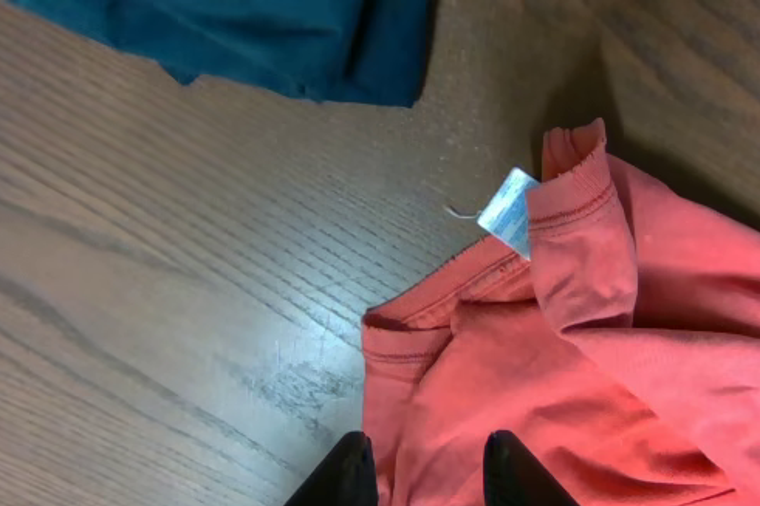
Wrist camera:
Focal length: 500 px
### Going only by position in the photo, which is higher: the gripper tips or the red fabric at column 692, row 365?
In the photo, the red fabric at column 692, row 365 appears higher than the gripper tips.

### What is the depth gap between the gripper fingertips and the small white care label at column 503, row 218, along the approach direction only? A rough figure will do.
Estimated 16cm.

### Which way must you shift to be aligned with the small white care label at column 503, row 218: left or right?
I'm going with right.

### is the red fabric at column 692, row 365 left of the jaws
no

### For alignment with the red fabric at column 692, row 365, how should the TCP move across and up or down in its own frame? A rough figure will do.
The gripper should go 12cm to the right and 6cm down.

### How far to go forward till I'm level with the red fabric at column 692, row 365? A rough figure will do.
Something like 11cm.

